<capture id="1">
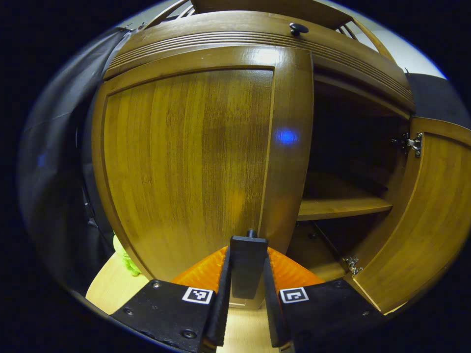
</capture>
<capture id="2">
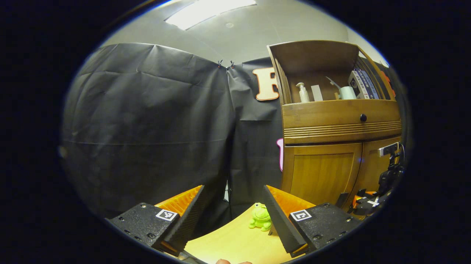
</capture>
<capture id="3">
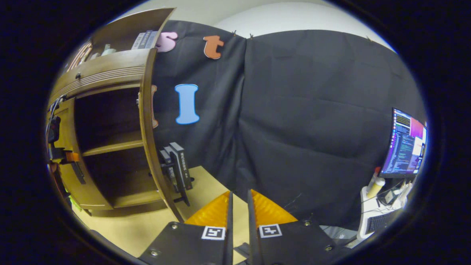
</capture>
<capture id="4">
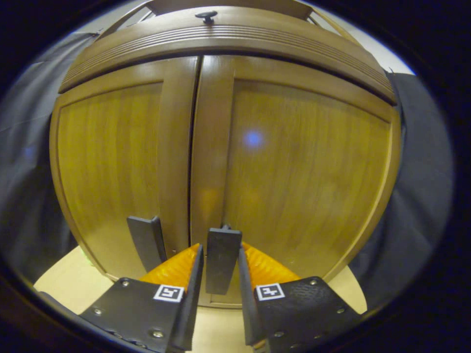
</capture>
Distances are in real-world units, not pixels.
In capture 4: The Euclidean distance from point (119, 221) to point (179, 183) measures 122 mm.
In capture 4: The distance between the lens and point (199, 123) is 111 mm.
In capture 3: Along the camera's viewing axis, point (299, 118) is 678 mm out.
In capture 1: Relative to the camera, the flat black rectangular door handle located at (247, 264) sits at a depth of 118 mm.
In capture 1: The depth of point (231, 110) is 118 mm.
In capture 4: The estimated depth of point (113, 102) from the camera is 109 mm.
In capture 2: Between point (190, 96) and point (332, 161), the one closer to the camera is point (332, 161).
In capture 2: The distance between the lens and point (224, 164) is 734 mm.
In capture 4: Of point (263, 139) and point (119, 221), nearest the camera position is point (263, 139).
